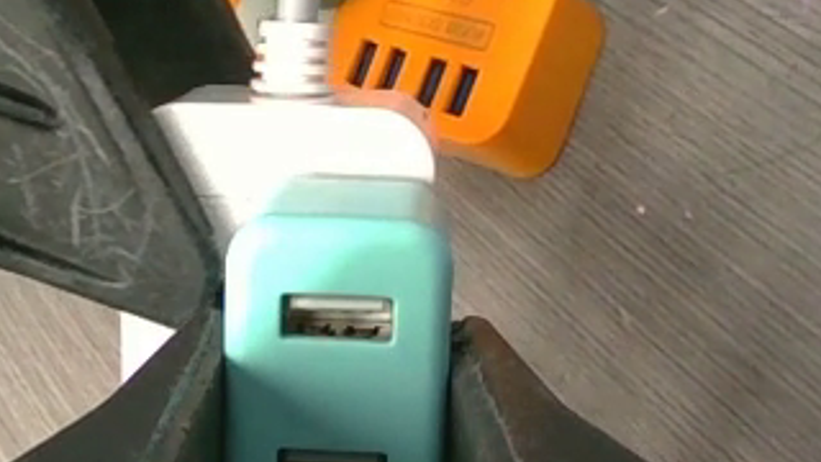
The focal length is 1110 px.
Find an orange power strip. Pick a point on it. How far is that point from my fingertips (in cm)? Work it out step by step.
Where the fingertips would meet: pixel (333, 336), depth ≈ 14.9 cm
Orange power strip: pixel (463, 26), depth ≈ 27.4 cm
Ahead = object depth − fingertip depth = 27.4 − 14.9 = 12.5 cm
Right of the fingertips ≈ 2.9 cm
Down from the fingertips ≈ -6.1 cm
Straight-line distance = √(ahead² + right² + down²) = √(12.5² + 2.9² + (-6.1)²) = 14.2 cm
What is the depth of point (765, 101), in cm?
26.1
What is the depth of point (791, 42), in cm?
26.0
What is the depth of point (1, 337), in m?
0.382
